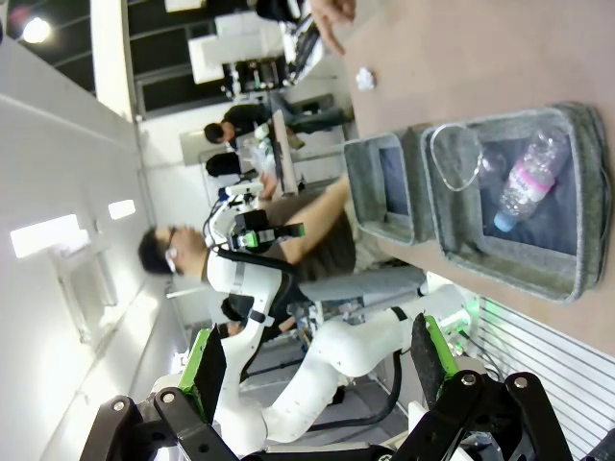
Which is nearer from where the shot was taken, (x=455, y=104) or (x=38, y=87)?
(x=455, y=104)

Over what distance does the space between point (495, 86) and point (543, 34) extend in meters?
0.13

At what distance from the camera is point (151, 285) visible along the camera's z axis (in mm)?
4993

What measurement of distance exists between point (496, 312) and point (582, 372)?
11.00 inches

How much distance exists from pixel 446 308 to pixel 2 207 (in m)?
2.46

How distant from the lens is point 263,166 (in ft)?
8.35

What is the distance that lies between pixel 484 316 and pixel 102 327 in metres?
3.19

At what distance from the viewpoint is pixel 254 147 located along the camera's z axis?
9.121 ft

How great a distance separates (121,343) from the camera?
316.0 centimetres

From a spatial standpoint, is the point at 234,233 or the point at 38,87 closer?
the point at 234,233

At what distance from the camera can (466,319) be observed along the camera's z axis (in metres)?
0.85

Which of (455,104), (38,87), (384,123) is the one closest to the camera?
(455,104)

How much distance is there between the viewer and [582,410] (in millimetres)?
485

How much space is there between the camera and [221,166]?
5.71m

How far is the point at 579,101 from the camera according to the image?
302 mm

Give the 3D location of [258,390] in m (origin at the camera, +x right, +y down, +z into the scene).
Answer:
(-0.649, 2.092, 4.490)

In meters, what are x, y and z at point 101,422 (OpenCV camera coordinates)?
(-0.060, 0.054, 0.080)

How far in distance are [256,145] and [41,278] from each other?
1.94m

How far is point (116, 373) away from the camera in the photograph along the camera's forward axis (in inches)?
108.78

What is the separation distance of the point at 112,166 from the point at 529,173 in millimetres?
5066

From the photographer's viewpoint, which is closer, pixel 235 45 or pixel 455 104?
pixel 455 104

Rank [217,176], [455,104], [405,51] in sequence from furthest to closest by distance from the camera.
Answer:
[217,176] → [405,51] → [455,104]

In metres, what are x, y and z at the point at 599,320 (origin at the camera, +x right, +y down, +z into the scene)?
(0.383, 0.108, 0.335)
